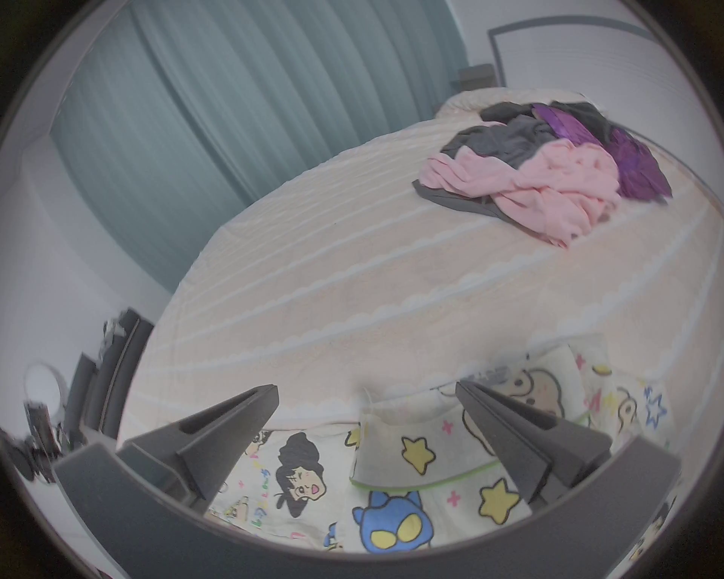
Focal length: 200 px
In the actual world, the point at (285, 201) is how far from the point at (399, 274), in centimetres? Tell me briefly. Just about 64.1 centimeters.
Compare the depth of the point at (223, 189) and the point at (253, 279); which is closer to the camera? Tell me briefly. I'd say the point at (253, 279).
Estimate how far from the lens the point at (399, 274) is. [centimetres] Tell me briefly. It's about 21.0 centimeters away.
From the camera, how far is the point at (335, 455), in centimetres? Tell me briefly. 10.6 centimeters.
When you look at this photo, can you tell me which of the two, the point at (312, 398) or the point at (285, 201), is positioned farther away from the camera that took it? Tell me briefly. The point at (285, 201), it's more distant.
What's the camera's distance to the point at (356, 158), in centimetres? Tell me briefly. The depth is 67.1 centimeters.
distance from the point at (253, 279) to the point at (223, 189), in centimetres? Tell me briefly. Just about 127.7 centimeters.
